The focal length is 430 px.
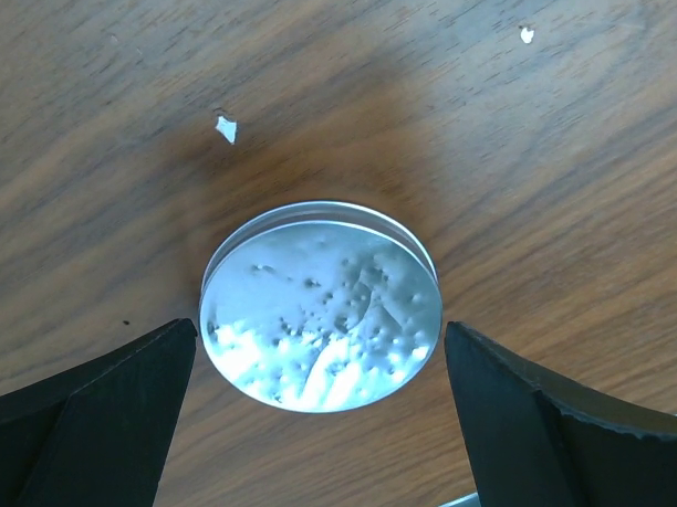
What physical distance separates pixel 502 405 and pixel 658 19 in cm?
11.3

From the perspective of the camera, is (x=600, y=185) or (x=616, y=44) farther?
(x=600, y=185)

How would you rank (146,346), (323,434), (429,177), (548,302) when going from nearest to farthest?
(146,346) < (429,177) < (548,302) < (323,434)

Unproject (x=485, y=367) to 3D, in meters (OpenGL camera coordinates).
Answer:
(0.037, -0.029, -0.108)

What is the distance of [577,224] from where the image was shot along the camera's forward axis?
0.483ft

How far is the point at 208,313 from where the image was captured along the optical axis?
5.14 inches

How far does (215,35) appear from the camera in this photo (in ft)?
0.374

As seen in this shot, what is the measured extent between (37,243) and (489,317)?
16.1cm

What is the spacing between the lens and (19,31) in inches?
4.38

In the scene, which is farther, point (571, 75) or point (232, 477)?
point (232, 477)

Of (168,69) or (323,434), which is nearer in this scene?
(168,69)

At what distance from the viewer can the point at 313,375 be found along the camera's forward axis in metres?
0.143

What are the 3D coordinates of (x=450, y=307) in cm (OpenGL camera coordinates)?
(4.2, -2.0, -16.2)

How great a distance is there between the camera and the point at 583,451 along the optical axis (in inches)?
2.58

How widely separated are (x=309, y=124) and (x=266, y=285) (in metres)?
0.049

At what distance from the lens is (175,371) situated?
130mm

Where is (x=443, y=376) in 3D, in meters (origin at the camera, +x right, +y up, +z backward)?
(0.044, -0.052, -0.180)

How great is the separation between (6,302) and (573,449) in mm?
176

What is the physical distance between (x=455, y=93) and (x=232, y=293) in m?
0.087

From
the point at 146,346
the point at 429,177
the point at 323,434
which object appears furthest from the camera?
the point at 323,434

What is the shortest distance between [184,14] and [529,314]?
0.500 feet

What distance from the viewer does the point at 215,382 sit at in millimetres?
175

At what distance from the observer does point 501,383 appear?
9.8cm
